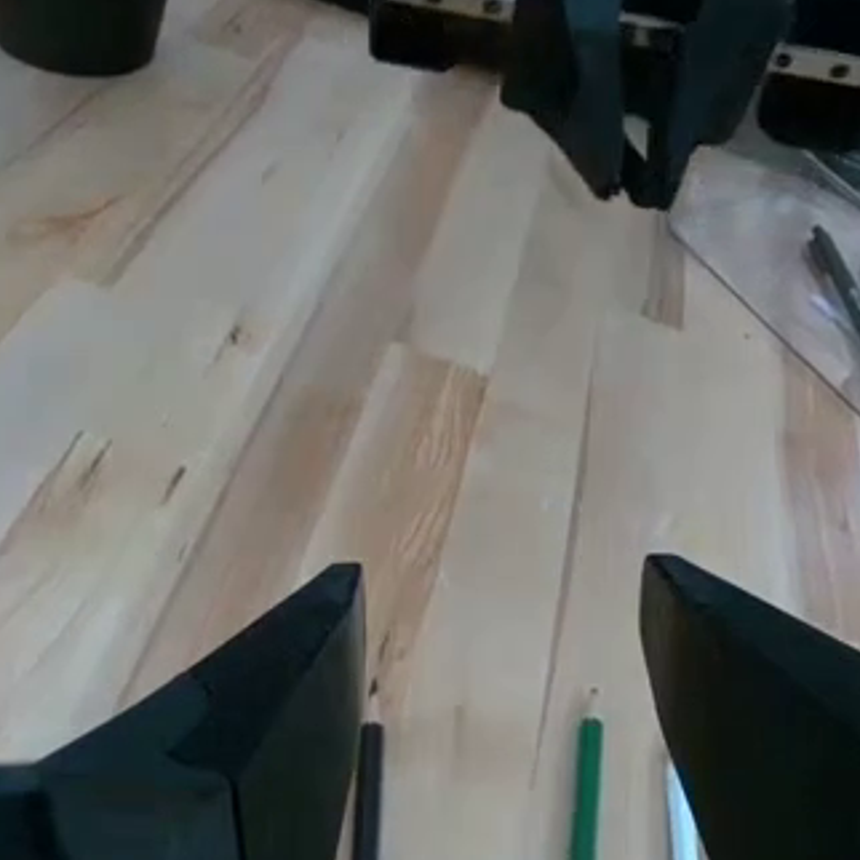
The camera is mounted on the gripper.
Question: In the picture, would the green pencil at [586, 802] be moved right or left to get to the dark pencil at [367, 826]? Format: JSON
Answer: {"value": "left"}

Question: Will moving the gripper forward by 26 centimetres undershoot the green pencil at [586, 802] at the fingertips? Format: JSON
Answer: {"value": false}

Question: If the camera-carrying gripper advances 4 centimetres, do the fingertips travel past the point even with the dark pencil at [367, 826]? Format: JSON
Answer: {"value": false}

